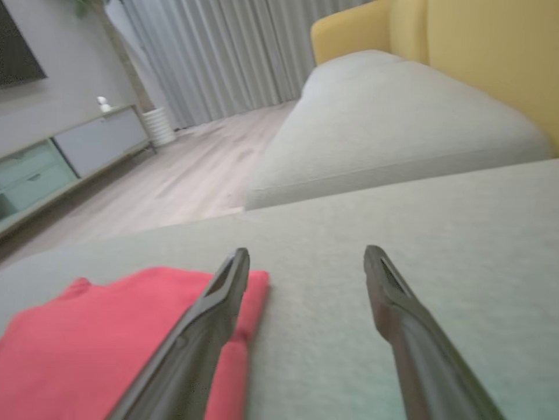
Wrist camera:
(1) Estimate the depth separation of point (90, 219) relative to point (548, 254). (Unit: meters)
Solution: 1.67
(2) is the camera less than 3 metres away from point (397, 64)
Solution: Yep
(3) If I drew a straight line from point (90, 219) to the low cabinet near (34, 170), how long would it be? (Unit: meters)
Solution: 0.51
(4) Measure how far point (548, 254) and the red sheet near (98, 344) are from each other. (Unit: meters)
Solution: 0.29
